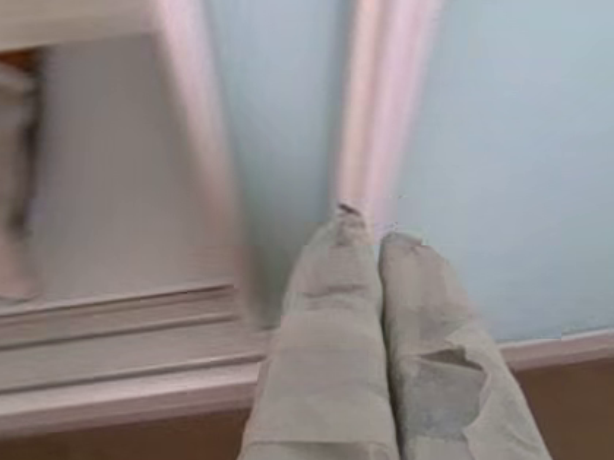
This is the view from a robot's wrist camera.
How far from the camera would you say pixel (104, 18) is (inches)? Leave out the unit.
17.2
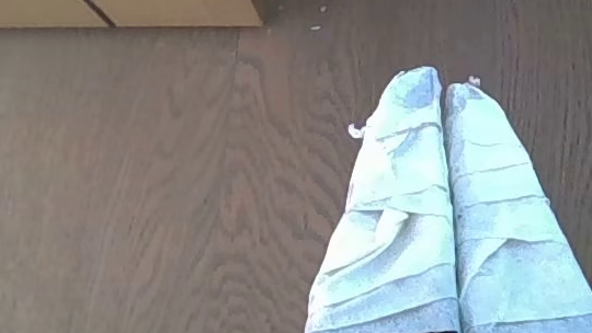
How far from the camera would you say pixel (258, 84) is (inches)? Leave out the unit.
28.5
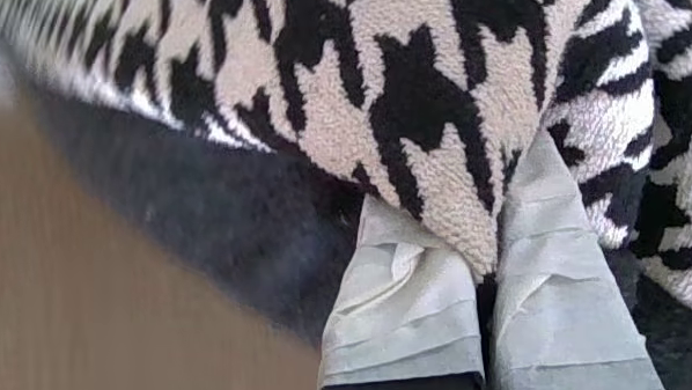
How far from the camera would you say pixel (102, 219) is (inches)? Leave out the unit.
20.7
